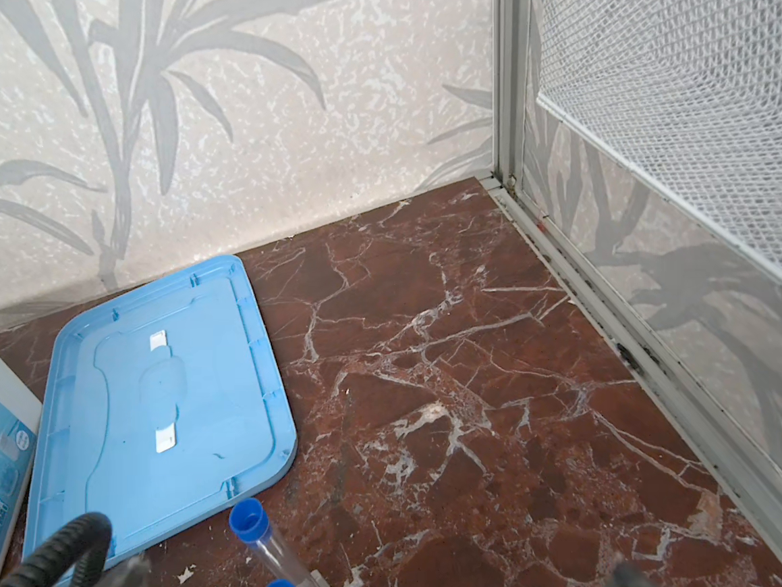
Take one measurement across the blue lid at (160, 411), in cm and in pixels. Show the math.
Actual size ~ 25.1 cm
Edges: (35, 461), (276, 366)
Size in the image = sqrt((276 - 35)**2 + (461 - 366)**2) = 259 px
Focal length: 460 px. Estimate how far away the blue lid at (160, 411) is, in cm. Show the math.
Depth = focal length * actual size / size in the image = 460 * 25.1 / 259 = 44.6 cm
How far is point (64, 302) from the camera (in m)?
0.674
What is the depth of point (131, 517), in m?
0.400
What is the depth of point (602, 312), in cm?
47.0
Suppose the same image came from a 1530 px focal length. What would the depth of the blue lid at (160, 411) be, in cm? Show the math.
Depth = focal length * actual size / size in the image = 1530 * 25.1 / 259 = 148.3 cm
